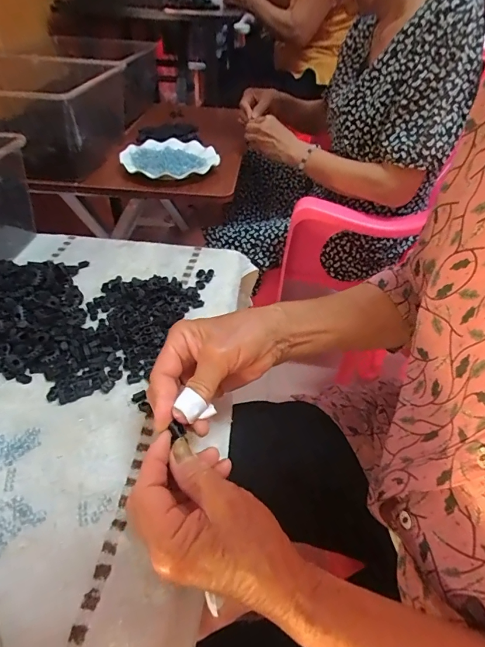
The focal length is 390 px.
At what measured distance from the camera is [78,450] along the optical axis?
0.35 meters

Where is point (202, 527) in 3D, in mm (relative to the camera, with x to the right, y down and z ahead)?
(-25, 126, 239)

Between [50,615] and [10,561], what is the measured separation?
51 mm

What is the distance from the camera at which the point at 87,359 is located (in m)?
0.42

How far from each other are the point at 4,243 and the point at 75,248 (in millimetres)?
97

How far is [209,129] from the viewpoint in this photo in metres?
0.97

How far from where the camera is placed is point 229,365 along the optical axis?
30.4 cm

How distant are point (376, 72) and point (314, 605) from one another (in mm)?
798

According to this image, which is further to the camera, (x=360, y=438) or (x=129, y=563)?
(x=360, y=438)

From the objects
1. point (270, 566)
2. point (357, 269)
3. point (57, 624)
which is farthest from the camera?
point (357, 269)

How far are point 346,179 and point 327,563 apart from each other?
647mm

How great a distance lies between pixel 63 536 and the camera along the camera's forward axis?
0.29 m

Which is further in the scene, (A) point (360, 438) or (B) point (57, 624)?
(A) point (360, 438)

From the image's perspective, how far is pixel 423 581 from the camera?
0.33 metres

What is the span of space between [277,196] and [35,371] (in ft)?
2.79

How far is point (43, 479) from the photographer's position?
12.84 inches

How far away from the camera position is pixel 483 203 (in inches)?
9.54

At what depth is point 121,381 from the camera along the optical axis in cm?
40.6

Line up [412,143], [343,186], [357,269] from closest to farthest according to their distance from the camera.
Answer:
[412,143] < [343,186] < [357,269]

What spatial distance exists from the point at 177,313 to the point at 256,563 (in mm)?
303

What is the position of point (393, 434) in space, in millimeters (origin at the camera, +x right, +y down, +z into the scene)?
(127, 93, 324)

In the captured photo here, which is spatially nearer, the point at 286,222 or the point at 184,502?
the point at 184,502

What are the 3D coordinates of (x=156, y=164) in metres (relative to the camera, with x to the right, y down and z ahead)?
(-0.159, -0.293, 0.711)
